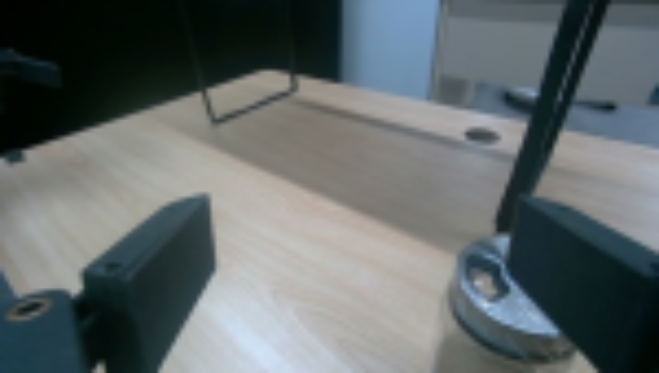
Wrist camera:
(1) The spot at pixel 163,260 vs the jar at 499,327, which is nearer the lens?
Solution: the spot at pixel 163,260
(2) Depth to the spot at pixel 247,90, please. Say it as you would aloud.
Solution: seventy-seven centimetres
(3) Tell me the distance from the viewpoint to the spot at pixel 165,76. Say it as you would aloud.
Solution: one hundred thirty-two centimetres
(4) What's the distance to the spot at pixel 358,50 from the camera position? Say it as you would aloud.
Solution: one hundred ninety-three centimetres
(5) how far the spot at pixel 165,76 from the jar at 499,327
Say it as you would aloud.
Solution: one hundred forty-six centimetres
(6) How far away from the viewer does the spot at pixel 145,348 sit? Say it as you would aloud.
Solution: six centimetres
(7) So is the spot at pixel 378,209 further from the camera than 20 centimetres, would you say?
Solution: yes
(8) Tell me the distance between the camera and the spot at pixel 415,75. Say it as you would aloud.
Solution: one hundred seventy-eight centimetres
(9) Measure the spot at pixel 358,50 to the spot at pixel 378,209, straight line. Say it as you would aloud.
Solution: one hundred seventy-three centimetres
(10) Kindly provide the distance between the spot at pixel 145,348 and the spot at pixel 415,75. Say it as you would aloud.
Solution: one hundred eighty-nine centimetres
